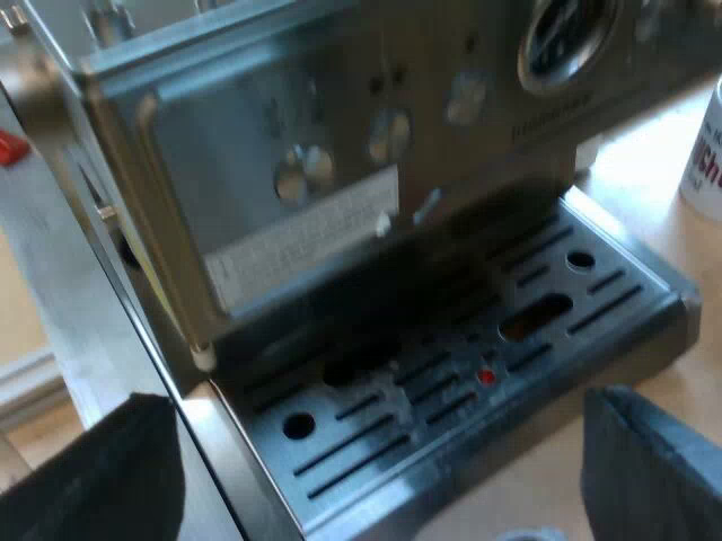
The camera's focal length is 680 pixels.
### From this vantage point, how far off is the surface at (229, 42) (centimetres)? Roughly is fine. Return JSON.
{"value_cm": 16}

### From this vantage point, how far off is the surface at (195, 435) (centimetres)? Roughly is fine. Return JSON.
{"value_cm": 40}

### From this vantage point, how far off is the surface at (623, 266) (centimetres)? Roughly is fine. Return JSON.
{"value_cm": 46}

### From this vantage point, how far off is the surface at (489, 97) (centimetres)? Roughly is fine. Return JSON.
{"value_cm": 23}

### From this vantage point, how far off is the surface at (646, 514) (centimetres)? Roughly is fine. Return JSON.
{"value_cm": 10}

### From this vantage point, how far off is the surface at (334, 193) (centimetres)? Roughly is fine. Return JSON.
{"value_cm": 21}

